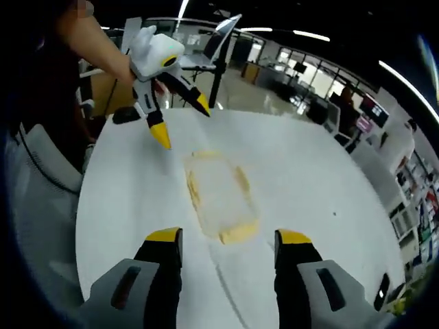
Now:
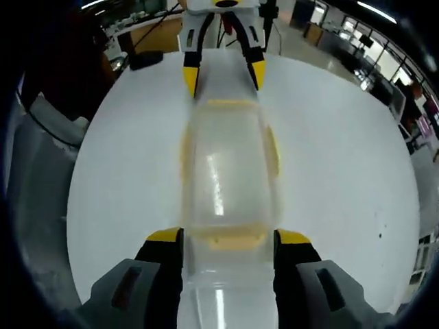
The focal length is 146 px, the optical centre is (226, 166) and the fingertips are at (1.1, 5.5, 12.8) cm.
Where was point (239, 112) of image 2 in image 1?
[213, 159]
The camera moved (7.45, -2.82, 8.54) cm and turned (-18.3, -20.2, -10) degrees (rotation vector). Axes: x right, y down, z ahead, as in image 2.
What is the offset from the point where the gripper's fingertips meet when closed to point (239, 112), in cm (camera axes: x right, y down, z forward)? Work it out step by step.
In image 1: (213, 159)
Lens distortion: small
Without the rotation = (213, 159) rotated by (18.3, 20.2, 10) degrees = (273, 111)
Disparity in x = 273 - 239 = 34 px
Pixels from centre = 273 - 226 = 47 px
Depth = (focal length × move right - pixels from centre × move ahead) / disparity = (146 × 7.45 - 47 × 8.54) / 34 = (1087.7 - 401.38) / 34 = 686.32 / 34 = 20.2 cm
Right of the camera ≈ 2.0 cm
Down from the camera ≈ -8.1 cm
From the fingertips = (right, down, depth) - fingertips = (2.0, -8.1, 20.2) - (1.1, 5.5, 12.8) = (0.9, -13.6, 7.4) cm
Between the fingers? no
